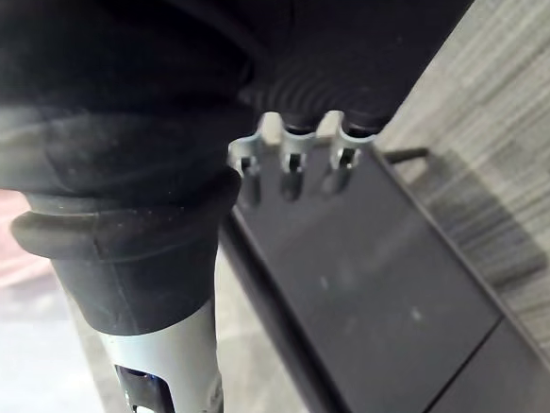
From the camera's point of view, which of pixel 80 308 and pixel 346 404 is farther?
pixel 346 404

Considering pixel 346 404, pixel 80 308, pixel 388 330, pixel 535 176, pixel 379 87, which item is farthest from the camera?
pixel 535 176

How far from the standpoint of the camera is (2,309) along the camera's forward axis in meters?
0.567

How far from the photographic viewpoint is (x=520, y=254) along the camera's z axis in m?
0.571

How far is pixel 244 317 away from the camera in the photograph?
0.285 metres

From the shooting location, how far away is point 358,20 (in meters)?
0.064

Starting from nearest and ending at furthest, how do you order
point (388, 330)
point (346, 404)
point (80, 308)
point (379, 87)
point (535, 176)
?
point (80, 308) < point (379, 87) < point (346, 404) < point (388, 330) < point (535, 176)

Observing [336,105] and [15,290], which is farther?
[15,290]

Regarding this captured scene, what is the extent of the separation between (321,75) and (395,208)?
45.1 cm

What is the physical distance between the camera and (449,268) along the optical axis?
0.454m

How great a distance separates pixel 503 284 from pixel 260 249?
58.5 cm

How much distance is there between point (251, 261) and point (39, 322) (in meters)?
0.571

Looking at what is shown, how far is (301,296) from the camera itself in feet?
1.063

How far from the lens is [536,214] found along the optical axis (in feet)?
1.758

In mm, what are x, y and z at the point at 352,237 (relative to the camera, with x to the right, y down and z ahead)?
(111, 45, 408)

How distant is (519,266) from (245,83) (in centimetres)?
73.0

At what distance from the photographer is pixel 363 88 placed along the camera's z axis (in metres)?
0.088

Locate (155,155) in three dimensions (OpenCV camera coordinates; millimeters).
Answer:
(-20, -8, 48)

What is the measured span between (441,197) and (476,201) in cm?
6.9

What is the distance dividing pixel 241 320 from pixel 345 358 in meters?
0.124

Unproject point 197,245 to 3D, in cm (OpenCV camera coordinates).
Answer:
(-1.7, 0.9, 6.1)

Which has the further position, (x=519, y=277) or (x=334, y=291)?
(x=519, y=277)

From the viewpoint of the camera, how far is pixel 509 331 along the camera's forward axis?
432mm
